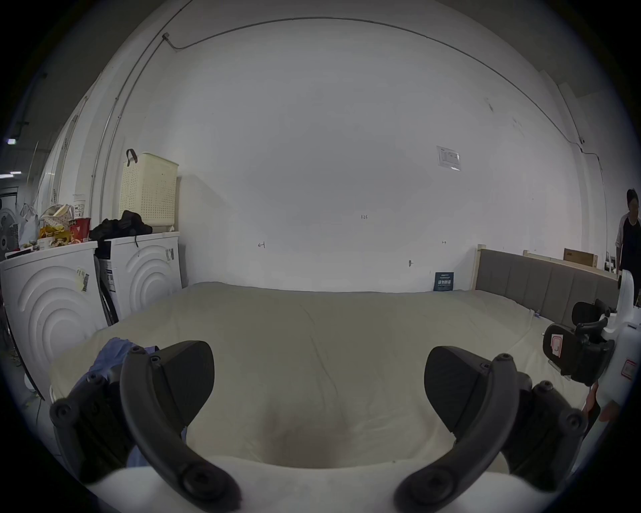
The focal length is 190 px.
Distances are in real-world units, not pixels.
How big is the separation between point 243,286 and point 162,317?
1.879ft

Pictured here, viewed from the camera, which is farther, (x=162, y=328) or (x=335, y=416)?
(x=162, y=328)

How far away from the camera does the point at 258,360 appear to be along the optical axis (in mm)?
457

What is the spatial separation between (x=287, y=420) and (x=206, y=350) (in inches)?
13.20

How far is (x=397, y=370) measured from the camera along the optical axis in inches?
16.87

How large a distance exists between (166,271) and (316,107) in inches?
57.41

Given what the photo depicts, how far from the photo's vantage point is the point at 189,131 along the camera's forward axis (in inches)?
41.22

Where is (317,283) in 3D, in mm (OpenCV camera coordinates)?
(-22, 163, 1195)

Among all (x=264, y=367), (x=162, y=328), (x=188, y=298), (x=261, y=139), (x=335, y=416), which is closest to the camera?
(x=335, y=416)

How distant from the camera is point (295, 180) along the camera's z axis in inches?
43.71

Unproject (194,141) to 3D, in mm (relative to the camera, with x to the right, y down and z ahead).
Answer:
(-968, -887, 1062)

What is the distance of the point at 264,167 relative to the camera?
1.098 metres

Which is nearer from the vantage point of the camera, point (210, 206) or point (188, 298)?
point (188, 298)

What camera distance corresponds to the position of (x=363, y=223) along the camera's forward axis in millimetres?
1142

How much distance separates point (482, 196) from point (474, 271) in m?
0.603

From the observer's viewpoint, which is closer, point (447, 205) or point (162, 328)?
point (162, 328)

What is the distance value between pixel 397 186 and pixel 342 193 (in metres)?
0.369

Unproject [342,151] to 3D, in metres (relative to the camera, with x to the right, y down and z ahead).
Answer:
(0.137, -0.671, 1.079)

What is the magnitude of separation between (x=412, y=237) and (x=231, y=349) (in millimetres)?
1167

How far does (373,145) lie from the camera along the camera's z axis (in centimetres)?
106.8

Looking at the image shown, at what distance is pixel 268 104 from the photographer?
3.365 feet

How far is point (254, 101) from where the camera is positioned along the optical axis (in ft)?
3.343

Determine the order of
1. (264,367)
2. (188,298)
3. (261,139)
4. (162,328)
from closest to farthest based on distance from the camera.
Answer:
(264,367), (162,328), (188,298), (261,139)
